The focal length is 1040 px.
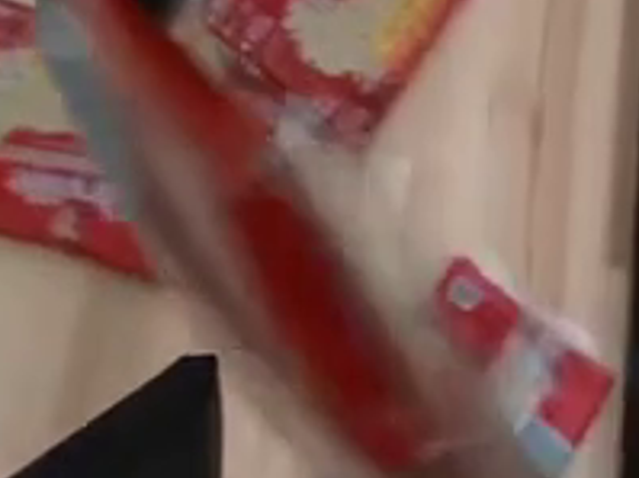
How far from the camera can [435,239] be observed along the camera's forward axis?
513mm

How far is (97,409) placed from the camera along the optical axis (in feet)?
1.414

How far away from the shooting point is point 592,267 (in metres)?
0.545

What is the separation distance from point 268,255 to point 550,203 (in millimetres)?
448

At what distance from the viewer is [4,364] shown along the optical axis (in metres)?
0.421

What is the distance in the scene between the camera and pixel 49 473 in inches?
3.07

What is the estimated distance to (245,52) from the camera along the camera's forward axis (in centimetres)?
48.3

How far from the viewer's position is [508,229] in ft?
1.743

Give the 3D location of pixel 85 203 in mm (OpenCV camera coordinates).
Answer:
(-98, -15, 440)

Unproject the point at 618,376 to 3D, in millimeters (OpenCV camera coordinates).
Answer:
(153, 71, 534)

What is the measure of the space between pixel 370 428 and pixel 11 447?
0.338m

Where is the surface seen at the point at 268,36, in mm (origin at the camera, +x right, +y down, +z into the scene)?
(-24, -95, 489)

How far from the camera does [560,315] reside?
52.9 cm

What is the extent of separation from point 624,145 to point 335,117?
18.0 centimetres

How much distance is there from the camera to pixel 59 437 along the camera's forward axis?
1.387 ft
